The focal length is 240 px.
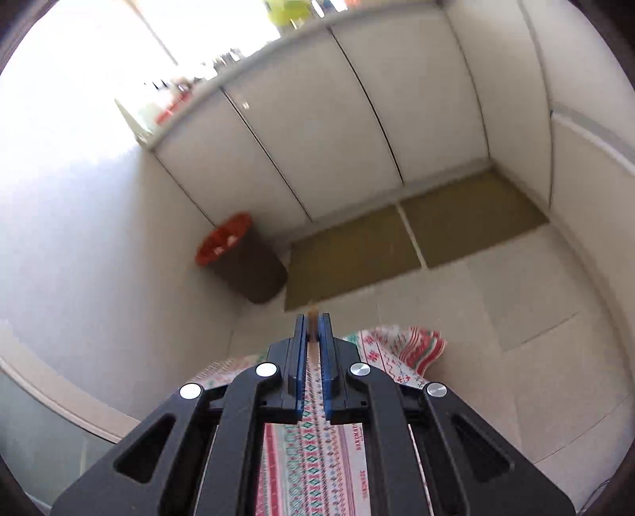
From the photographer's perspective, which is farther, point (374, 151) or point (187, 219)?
point (187, 219)

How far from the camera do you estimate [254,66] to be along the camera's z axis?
22.63 inches

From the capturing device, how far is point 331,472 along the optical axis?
223 mm

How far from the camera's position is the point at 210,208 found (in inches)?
38.12

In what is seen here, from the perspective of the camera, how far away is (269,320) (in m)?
0.86

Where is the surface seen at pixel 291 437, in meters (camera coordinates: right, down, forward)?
(-0.032, 0.247, 0.281)

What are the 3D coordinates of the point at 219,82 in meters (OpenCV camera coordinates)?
(-0.310, -0.591, 0.600)

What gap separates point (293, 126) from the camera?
0.73 meters

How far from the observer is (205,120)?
2.298ft

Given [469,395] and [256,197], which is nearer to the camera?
[469,395]

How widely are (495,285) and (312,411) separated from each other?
0.55m

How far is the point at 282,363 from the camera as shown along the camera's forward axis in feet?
0.29

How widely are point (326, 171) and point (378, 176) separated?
7.58 inches

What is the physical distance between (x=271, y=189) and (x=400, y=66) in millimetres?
658

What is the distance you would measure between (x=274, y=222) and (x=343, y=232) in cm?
29.4

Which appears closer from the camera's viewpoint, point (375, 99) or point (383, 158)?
point (375, 99)

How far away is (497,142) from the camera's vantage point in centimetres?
61.3

